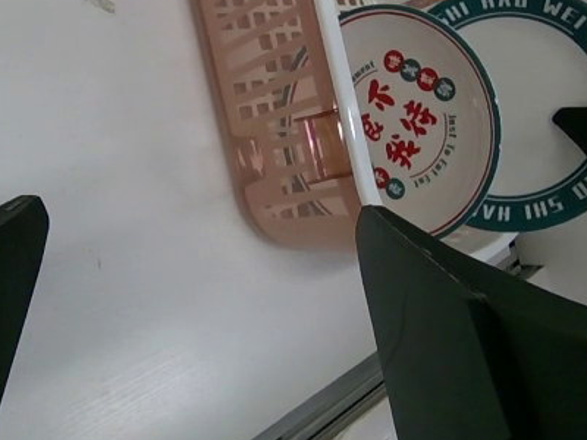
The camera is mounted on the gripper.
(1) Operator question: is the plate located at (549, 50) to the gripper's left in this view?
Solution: No.
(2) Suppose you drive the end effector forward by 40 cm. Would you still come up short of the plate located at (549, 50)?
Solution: No.
